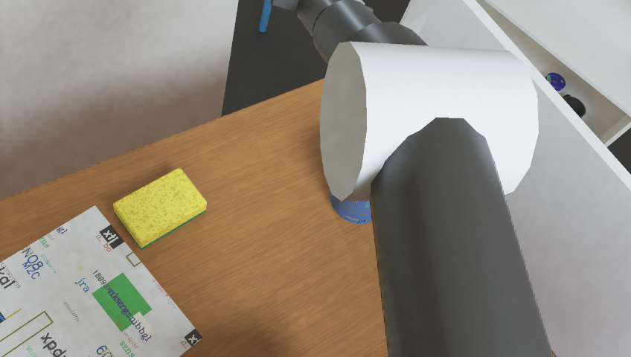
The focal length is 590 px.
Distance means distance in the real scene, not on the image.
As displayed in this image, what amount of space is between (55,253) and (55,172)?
669mm

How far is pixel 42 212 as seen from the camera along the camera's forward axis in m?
0.70

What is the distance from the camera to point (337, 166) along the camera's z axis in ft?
1.21

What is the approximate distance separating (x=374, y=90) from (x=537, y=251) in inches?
28.68

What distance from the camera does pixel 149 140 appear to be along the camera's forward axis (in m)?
1.39

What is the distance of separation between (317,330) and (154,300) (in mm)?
194

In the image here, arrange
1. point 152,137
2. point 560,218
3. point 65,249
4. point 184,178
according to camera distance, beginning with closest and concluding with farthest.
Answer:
point 65,249
point 184,178
point 560,218
point 152,137

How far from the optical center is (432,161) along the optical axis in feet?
1.01

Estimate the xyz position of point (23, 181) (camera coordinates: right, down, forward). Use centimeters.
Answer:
(-61.6, 0.5, 124.6)

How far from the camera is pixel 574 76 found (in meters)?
1.72

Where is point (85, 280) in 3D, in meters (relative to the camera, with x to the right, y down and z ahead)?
(-0.263, 0.116, 0.674)

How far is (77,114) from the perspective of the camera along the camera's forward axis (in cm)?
116.4

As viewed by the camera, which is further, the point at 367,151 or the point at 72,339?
the point at 72,339

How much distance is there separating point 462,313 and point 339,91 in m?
0.16

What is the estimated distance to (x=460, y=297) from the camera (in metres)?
0.26

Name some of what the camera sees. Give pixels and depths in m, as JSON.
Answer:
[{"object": "sponge", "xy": [159, 207], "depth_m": 0.710}]

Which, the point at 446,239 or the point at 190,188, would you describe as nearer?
the point at 446,239

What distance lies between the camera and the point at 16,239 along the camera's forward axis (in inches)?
26.76
